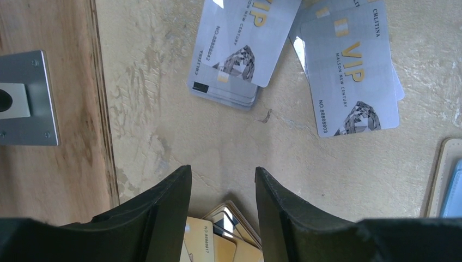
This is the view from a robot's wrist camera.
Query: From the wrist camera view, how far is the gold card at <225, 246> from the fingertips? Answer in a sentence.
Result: Measured at the fingertips, my distance to the gold card at <225, 246> is 8.6 centimeters.
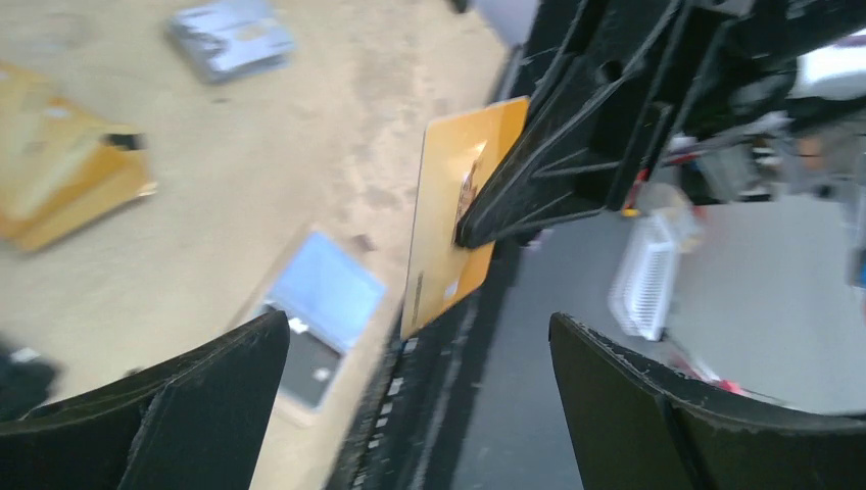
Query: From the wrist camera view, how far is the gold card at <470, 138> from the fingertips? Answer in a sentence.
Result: Measured at the fingertips, my distance to the gold card at <470, 138> is 6.3 centimeters.
